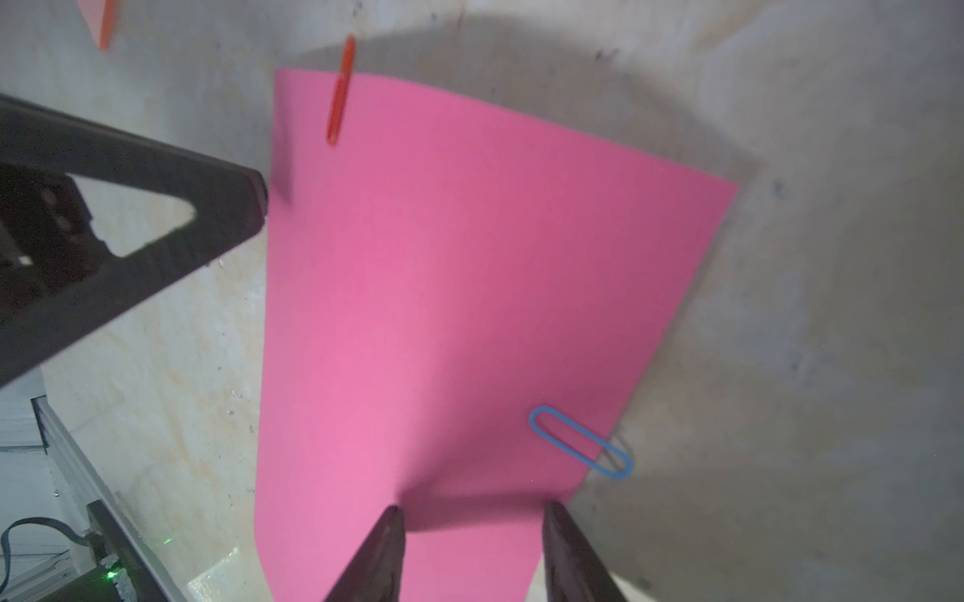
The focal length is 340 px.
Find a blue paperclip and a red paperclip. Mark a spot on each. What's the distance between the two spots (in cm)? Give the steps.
Blue paperclip: at (544, 408), depth ~ 8.4 cm
Red paperclip: at (349, 40), depth ~ 9.1 cm
Gap across the image ~ 10.4 cm
Depth gap = 9.1 - 8.4 = 0.7 cm
Distance = sqrt(gap across the image**2 + depth gap**2) = sqrt(10.4**2 + 0.7**2) = 10.4 cm
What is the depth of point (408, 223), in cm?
8.6
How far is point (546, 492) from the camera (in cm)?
8.9
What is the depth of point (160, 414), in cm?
23.1
